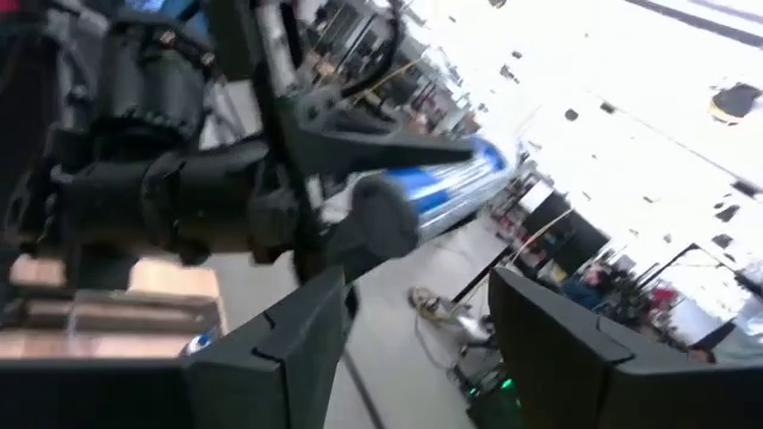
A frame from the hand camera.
Q: Distance and direction, both horizontal and vertical, from the gripper's aim to the bottle located at [447, 184] in centimetres? Just the number. Use signs: + is right and up.
A: 1.6, 1.2
Q: How much reach is still needed along the approach axis to get level with the bottle located at [447, 184] in centimetres? Just the number.
A: 5.8
